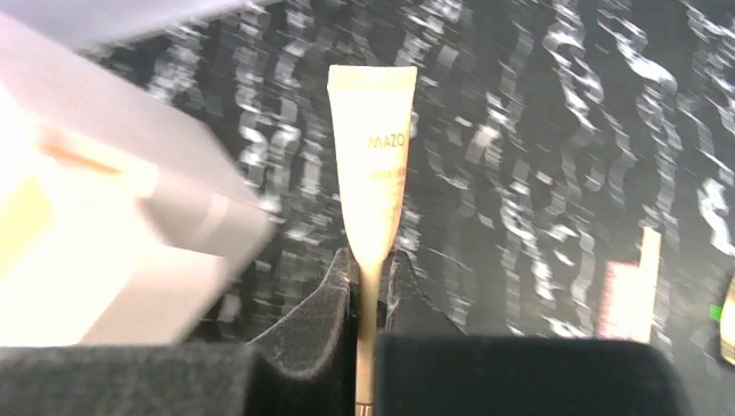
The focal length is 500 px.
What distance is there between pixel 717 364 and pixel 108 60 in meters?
0.763

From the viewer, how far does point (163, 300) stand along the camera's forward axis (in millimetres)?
298

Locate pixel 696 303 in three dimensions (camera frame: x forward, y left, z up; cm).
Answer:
(33.3, -23.3, -6.8)

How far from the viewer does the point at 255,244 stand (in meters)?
0.482

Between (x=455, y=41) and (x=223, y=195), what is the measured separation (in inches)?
10.16

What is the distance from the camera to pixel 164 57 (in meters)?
0.645

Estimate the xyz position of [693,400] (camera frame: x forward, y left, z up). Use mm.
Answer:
(320, -222, -131)

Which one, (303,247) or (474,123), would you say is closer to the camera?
(474,123)

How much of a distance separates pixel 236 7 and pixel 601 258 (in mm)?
505

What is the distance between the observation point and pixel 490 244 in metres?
0.406

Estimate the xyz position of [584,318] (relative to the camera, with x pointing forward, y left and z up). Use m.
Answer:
(0.361, -0.163, -0.083)

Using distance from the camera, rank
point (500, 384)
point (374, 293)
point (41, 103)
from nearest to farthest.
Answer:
point (500, 384) < point (374, 293) < point (41, 103)

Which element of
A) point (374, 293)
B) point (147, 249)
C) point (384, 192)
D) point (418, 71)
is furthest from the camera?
point (418, 71)

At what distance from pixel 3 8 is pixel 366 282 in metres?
0.789

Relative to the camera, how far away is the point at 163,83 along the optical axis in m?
0.631

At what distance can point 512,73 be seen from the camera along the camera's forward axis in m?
0.436

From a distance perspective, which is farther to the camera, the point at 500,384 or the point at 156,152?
the point at 156,152

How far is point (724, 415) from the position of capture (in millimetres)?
311

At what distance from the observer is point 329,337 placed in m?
0.082

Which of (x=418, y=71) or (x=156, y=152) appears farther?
(x=418, y=71)

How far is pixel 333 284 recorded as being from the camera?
11.3 centimetres

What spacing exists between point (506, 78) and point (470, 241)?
5.99 inches

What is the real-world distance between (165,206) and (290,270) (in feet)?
0.493
